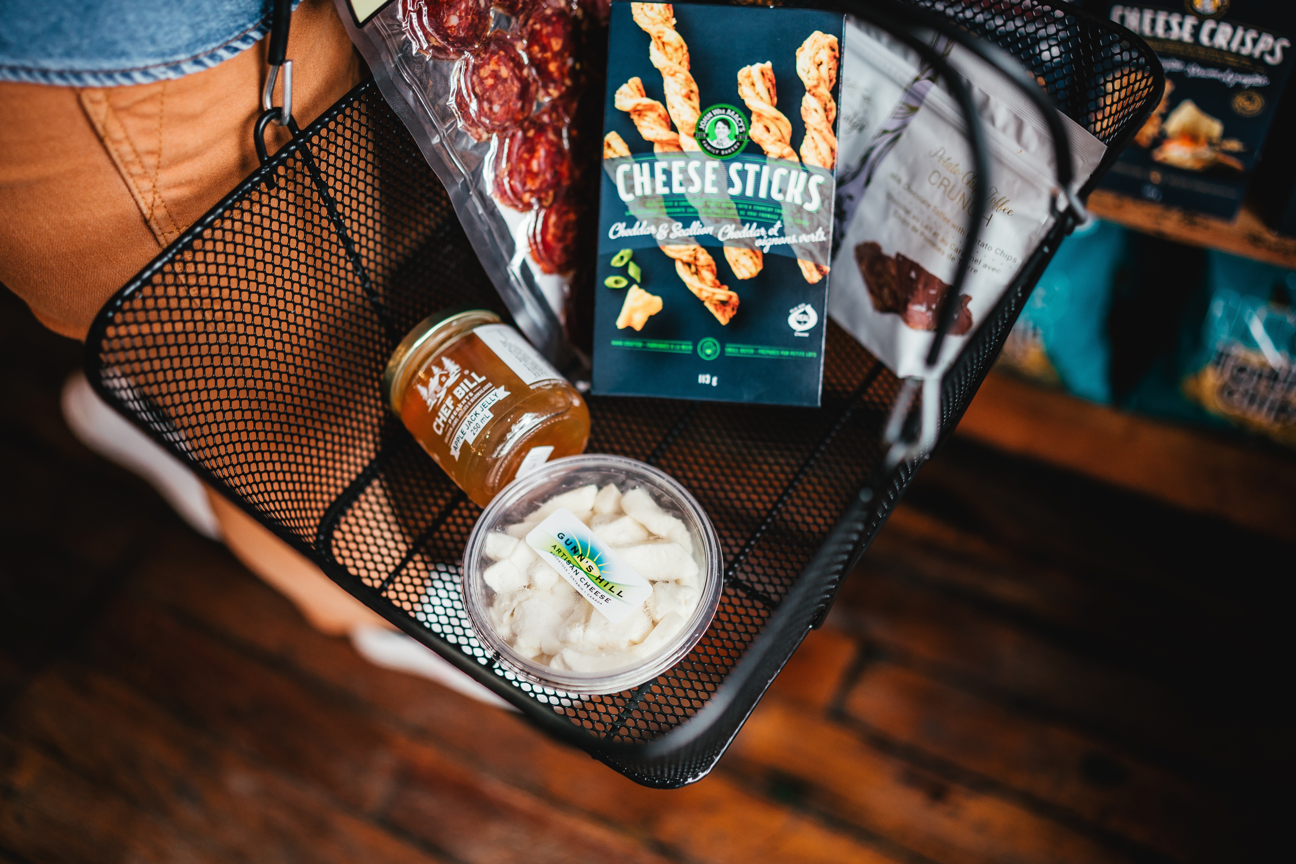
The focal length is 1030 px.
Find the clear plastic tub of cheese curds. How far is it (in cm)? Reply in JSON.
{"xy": [592, 574], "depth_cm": 44.4}
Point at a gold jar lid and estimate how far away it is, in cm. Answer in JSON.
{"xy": [428, 346], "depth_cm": 49.4}
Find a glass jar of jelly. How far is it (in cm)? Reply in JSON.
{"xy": [484, 400], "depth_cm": 46.7}
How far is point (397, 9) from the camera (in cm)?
44.5
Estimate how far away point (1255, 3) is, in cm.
57.6
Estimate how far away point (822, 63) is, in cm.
46.8
